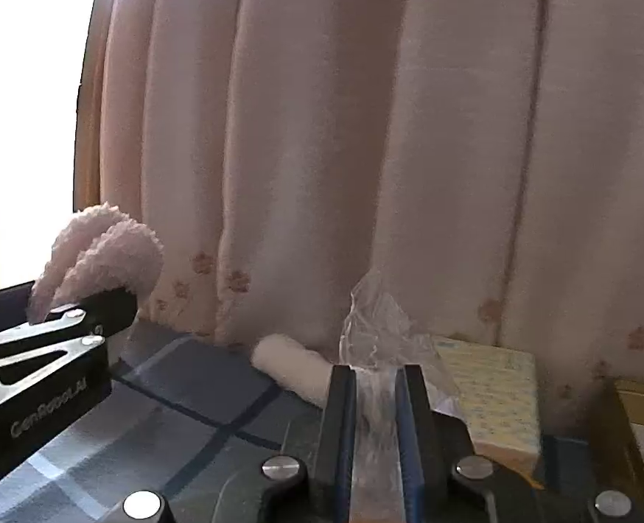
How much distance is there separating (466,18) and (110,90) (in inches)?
11.42

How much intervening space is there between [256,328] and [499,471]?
31.3 cm

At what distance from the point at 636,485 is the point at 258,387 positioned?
26.9cm

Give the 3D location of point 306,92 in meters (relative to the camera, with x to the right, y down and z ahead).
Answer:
(-0.012, -0.115, 0.296)

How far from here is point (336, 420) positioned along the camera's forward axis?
9.0 cm

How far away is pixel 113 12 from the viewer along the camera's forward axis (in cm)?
31.9

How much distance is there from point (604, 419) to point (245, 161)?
318 mm

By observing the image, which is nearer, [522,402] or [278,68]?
[522,402]

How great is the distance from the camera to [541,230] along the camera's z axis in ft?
0.935

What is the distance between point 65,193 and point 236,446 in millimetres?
437

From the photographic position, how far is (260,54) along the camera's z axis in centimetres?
28.3

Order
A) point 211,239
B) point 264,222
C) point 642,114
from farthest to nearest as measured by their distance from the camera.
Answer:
point 211,239, point 264,222, point 642,114

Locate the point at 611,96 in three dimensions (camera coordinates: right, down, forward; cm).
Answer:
(18.4, -10.8, 23.5)

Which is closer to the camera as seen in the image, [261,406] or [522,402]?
[522,402]

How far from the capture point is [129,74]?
0.337 m

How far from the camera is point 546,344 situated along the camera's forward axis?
0.302m

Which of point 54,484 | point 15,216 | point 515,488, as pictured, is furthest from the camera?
point 15,216

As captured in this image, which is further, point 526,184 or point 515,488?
point 526,184

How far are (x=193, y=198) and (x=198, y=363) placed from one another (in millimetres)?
134

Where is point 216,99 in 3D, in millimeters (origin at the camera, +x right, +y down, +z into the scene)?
(-84, -125, 332)

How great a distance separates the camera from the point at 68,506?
18.9 cm

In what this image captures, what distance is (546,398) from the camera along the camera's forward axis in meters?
0.304

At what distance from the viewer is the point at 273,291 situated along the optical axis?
0.354 metres
